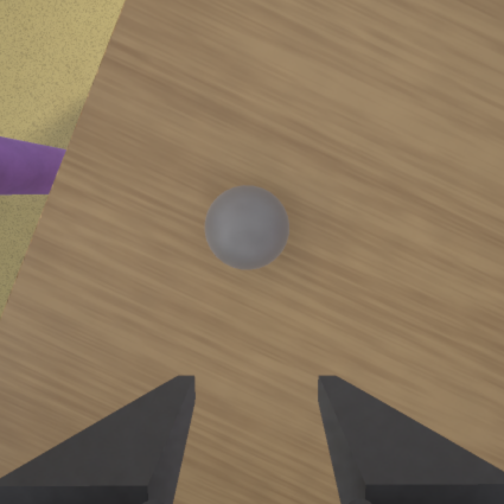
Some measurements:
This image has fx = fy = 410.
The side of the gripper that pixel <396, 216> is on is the right.
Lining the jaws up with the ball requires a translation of 0.7 centimeters left and 3.0 centimeters up.
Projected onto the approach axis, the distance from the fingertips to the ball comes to 17.0 centimeters.
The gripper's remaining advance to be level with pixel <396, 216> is 23.1 centimeters.
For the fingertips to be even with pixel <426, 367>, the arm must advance 22.6 centimeters.
